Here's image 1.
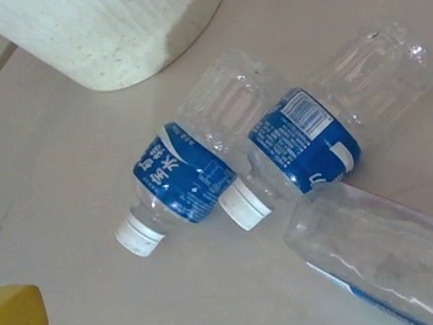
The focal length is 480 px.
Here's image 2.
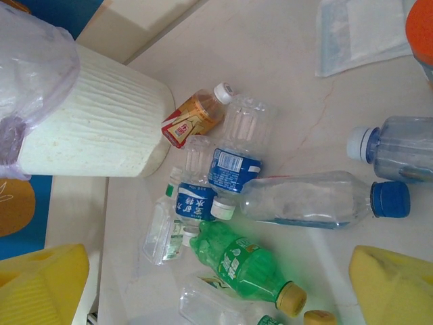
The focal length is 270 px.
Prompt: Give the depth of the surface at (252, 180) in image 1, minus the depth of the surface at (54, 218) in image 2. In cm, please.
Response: -39.5 cm.

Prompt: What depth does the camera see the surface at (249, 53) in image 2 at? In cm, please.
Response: 40.8 cm.

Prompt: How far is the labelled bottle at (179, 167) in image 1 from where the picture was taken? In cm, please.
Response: 32.1 cm.

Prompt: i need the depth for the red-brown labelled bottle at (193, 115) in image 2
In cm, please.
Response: 40.4 cm.

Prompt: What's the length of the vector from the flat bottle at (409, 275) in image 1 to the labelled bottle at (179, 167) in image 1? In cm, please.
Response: 16.2 cm.

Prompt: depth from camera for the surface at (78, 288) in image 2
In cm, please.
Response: 9.0 cm.

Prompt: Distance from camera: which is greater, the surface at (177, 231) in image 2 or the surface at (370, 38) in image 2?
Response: The surface at (177, 231) in image 2.

